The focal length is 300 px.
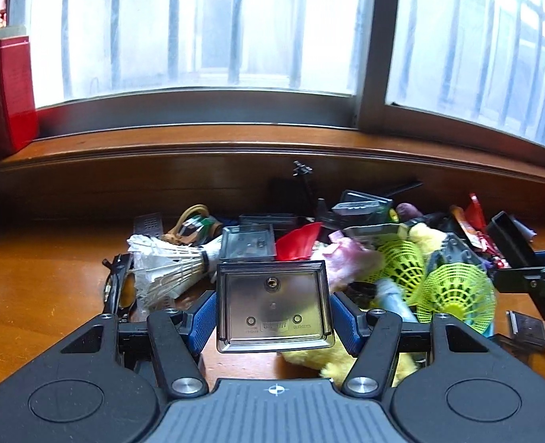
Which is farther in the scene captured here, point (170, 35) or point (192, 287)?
point (170, 35)

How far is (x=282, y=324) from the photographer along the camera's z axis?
127mm

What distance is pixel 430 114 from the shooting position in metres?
0.429

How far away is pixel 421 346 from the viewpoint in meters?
0.087

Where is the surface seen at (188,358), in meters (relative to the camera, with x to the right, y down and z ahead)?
(-0.022, 0.036, 0.071)

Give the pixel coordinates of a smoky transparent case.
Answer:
(273,306)

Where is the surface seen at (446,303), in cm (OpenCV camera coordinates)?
(12.6, 5.9, 18.5)

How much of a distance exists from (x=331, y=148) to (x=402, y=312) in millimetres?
224

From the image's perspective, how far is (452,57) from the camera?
502 millimetres

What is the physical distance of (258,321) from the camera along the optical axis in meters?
0.127

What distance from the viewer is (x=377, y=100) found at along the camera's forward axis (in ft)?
1.349

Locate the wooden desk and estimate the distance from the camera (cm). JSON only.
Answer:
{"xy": [31, 292], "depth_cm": 23.4}

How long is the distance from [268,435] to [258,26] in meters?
0.570

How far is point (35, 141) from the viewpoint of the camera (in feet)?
1.213

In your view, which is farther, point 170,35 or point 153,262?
point 170,35

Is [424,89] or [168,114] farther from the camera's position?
[424,89]

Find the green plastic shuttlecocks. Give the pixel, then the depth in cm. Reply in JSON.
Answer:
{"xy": [453, 292], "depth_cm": 18.6}

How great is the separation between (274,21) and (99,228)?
448mm

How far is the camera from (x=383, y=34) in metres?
0.353

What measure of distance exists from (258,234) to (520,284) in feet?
0.761

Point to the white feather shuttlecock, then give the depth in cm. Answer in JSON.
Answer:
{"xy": [166, 268], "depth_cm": 22.7}
